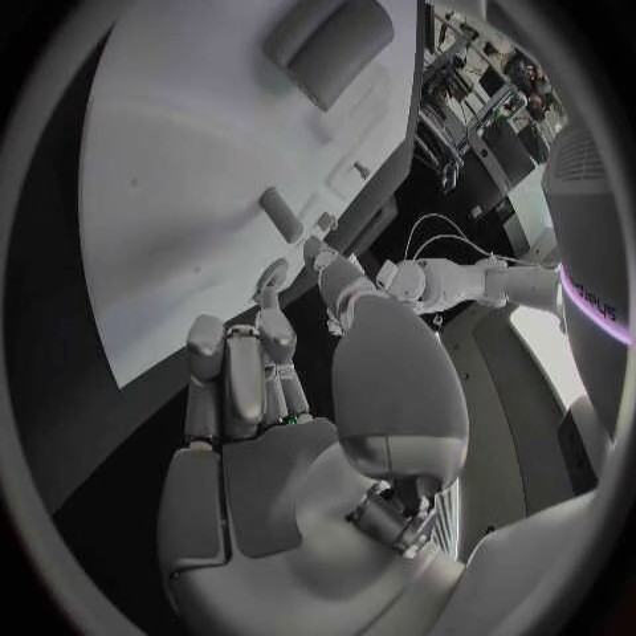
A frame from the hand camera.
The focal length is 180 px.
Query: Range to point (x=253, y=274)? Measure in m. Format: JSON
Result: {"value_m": 0.241}
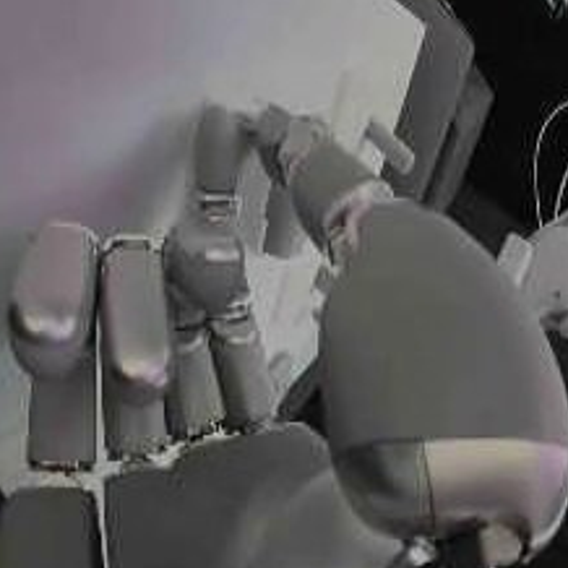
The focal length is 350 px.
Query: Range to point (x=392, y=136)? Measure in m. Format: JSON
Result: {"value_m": 0.248}
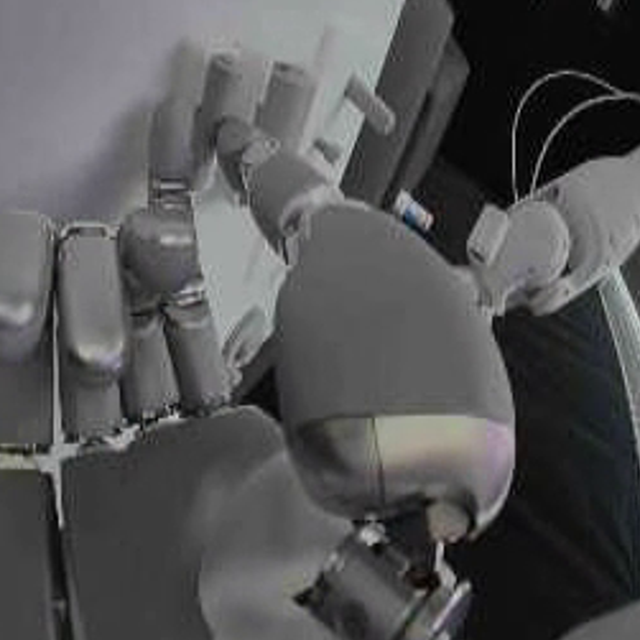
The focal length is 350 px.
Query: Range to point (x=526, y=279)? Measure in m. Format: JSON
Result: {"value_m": 0.361}
